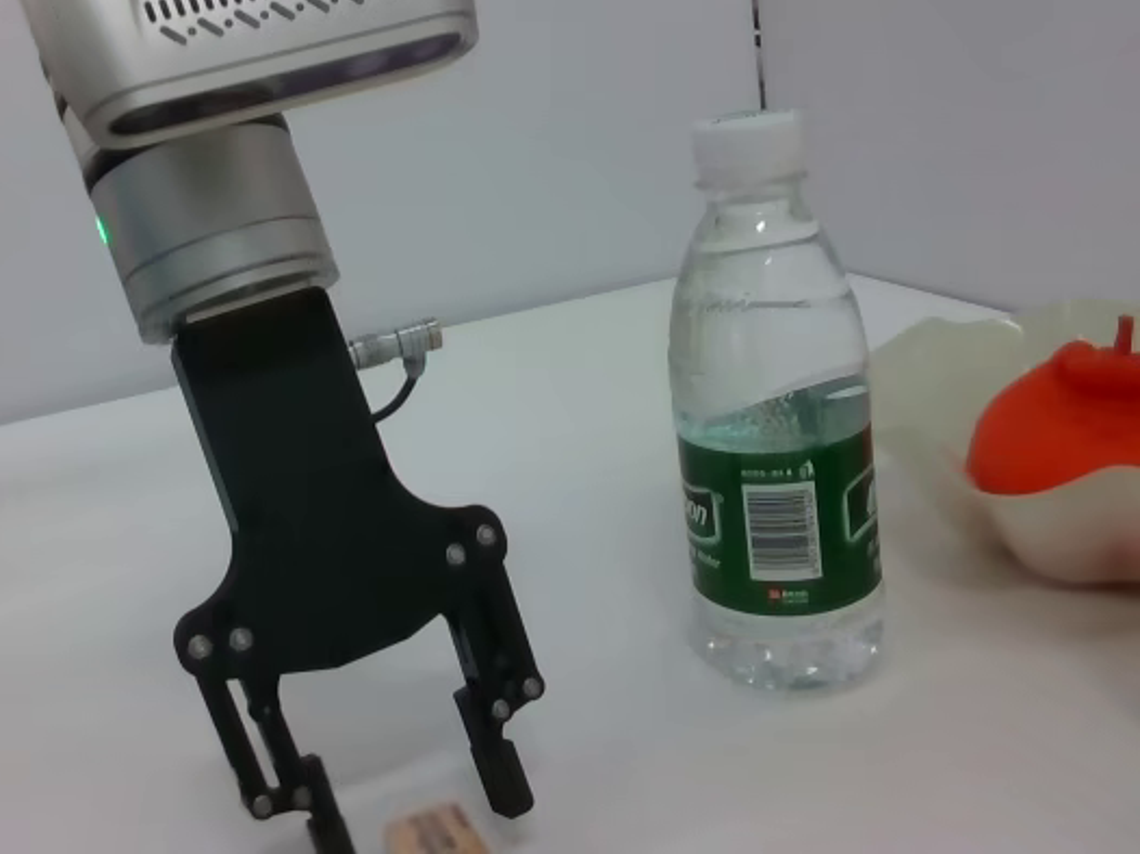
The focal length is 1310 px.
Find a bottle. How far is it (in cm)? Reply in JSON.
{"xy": [766, 339], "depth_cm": 38.8}
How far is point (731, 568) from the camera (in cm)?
40.8
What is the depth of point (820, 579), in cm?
39.9
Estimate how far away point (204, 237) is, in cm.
31.1
